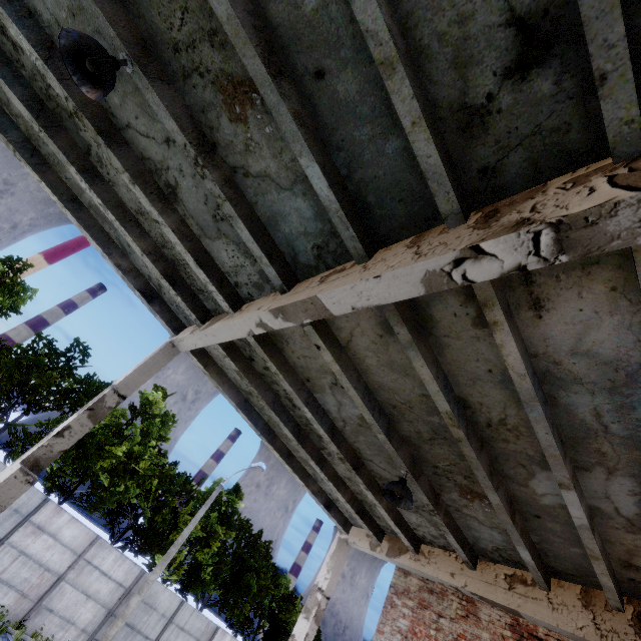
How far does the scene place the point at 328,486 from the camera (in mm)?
8086

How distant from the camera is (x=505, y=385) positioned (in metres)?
3.92

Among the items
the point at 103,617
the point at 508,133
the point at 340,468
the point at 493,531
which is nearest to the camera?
the point at 508,133

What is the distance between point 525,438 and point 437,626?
554cm

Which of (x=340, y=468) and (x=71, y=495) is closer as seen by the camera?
(x=340, y=468)

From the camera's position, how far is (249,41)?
8.79ft

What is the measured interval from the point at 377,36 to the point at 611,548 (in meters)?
7.17

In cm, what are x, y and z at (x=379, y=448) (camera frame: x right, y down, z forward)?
(110, 239, 600)

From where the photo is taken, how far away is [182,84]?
137 inches

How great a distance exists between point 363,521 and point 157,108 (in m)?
8.74

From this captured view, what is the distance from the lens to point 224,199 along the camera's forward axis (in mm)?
3787

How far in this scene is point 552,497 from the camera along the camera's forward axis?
471cm

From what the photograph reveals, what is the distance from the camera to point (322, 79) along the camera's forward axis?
9.40 feet

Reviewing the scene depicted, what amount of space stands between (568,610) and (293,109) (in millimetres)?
8591

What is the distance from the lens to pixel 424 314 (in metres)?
3.84

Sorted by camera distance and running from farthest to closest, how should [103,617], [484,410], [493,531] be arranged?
[103,617], [493,531], [484,410]

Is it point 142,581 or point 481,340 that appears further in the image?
point 142,581

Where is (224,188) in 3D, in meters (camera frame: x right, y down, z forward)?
(-1.13, -1.55, 3.78)

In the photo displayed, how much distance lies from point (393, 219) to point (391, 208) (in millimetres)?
115

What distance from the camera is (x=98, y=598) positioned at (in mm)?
14977

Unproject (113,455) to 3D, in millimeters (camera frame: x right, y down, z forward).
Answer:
(-10859, 7073, 16828)

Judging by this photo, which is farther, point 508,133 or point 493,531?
point 493,531

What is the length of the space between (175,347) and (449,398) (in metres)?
5.02
